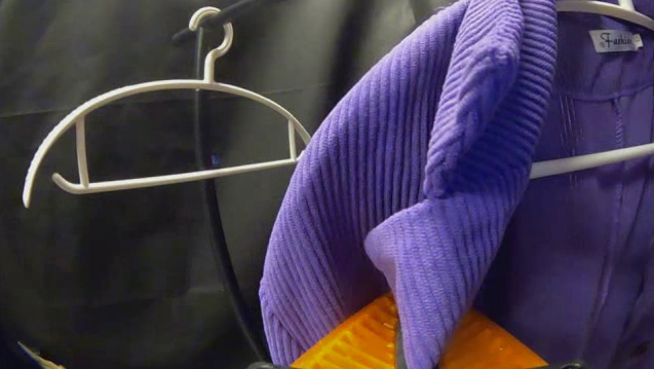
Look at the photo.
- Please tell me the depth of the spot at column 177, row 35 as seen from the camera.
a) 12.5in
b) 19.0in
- a)
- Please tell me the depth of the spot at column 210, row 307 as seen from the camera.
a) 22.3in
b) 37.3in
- a)
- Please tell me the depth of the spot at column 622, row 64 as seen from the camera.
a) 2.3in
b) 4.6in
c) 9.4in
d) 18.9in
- b)
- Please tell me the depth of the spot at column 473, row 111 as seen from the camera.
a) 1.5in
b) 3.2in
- b)
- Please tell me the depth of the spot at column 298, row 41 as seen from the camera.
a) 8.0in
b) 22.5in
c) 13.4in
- b)
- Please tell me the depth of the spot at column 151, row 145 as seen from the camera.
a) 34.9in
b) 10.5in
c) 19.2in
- c)
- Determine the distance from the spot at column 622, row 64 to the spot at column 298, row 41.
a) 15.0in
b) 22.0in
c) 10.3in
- b)
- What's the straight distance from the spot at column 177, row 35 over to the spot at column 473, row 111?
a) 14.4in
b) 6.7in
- a)
